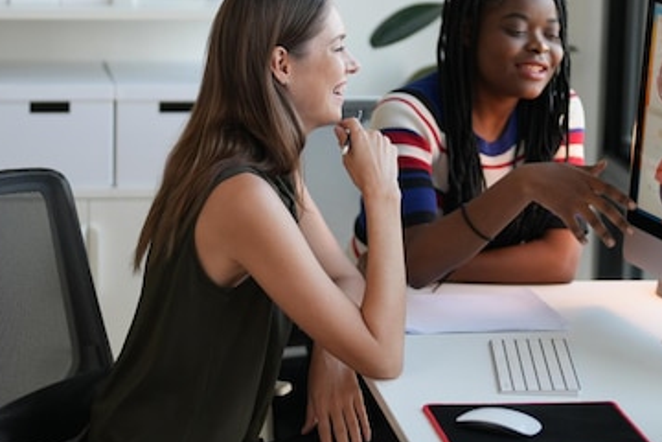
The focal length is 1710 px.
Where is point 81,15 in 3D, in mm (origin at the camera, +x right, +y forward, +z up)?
(-533, 3649, 438)

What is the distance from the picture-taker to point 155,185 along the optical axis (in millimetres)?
3716

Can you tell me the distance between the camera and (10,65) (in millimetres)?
3924

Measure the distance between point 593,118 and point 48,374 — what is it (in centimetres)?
197

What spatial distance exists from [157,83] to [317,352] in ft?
4.45

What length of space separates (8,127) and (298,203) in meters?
1.41

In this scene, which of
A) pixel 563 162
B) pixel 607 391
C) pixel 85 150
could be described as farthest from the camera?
pixel 85 150

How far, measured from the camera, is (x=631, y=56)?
13.3 ft

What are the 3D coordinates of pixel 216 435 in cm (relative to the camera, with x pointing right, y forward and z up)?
(-15, 230, -29)

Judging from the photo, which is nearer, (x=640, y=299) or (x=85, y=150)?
(x=640, y=299)

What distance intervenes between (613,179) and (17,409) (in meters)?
1.99

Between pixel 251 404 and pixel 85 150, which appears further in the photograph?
pixel 85 150

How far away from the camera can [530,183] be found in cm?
259

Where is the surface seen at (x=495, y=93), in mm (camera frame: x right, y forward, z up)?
(277, 2856, 215)

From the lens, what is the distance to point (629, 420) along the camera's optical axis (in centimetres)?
212

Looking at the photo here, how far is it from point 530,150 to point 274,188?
737 mm

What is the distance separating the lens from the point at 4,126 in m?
3.64

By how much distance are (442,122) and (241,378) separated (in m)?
0.74

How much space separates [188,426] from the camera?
230 centimetres

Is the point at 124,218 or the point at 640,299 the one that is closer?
the point at 640,299

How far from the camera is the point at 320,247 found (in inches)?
102

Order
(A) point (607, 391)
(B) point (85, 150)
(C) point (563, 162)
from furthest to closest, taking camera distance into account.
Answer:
(B) point (85, 150)
(C) point (563, 162)
(A) point (607, 391)

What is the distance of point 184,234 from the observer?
7.47 ft
